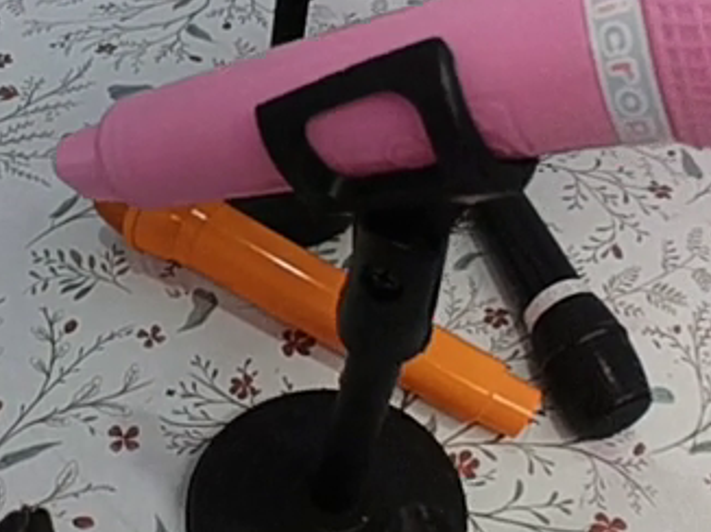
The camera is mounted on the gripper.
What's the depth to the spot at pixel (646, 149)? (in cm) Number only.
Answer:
50.3
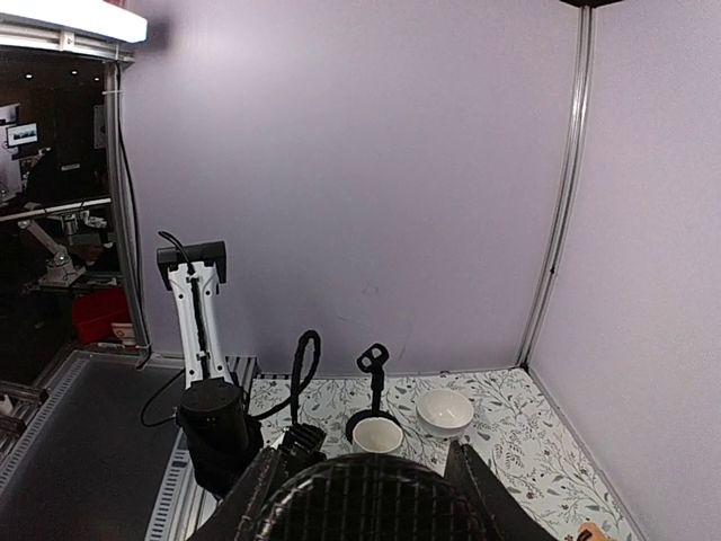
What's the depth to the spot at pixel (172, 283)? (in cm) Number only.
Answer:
43.2
